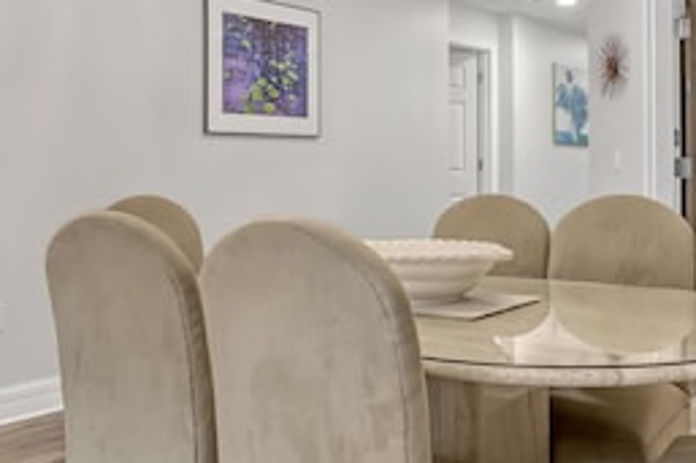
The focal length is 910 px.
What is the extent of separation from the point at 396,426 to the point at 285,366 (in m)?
0.19

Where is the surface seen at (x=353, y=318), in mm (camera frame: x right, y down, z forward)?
(11, 113, 1243)

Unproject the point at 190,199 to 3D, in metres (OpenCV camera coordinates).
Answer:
(-0.74, -0.17, 4.49)

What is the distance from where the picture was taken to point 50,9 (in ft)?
12.7

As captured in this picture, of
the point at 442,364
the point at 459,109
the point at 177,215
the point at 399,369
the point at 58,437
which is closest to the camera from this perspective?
the point at 399,369

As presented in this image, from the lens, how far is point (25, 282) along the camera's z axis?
12.8ft

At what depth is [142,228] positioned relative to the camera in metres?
1.57

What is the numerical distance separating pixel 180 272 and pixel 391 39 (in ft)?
14.5

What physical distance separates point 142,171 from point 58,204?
1.47 ft

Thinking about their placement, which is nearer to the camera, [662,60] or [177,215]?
[177,215]

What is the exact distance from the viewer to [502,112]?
7.67 m

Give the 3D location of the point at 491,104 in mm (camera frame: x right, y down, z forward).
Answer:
(1231, -1089, 7620)

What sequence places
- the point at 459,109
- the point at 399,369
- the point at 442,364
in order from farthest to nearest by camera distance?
the point at 459,109
the point at 442,364
the point at 399,369

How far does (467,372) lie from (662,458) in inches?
21.4

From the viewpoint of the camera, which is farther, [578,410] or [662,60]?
[662,60]

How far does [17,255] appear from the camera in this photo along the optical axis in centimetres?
385

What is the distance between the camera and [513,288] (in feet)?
7.36

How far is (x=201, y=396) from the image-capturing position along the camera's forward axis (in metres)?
1.59

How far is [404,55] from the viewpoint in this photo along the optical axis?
5.84m

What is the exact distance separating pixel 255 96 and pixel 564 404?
3014mm

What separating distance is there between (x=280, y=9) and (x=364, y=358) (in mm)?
3905

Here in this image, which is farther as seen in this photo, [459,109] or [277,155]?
[459,109]

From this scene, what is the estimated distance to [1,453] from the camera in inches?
135
